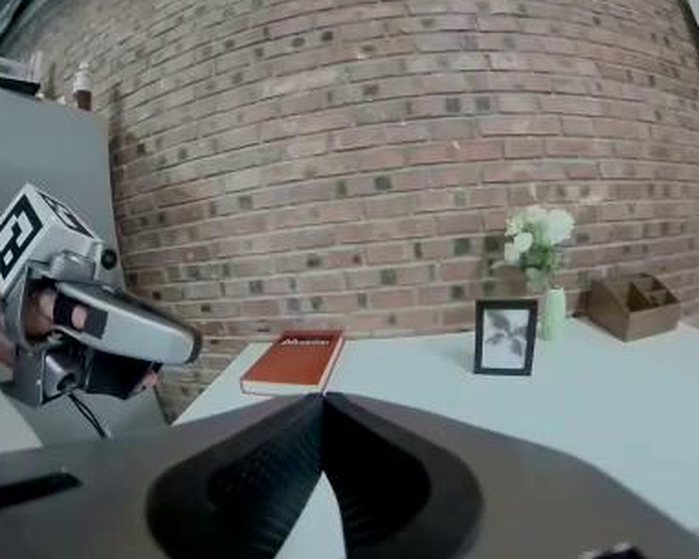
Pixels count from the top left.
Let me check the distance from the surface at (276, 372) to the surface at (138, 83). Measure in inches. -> Somewhere around 38.8in.
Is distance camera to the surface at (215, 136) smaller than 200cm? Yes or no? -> yes
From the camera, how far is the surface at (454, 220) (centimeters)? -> Around 66.3cm.
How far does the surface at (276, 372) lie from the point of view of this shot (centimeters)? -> Depth: 55.0cm.
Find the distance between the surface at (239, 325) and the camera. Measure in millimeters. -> Somewhere near 775mm.
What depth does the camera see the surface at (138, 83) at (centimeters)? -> It's roughly 63.4cm from the lens.
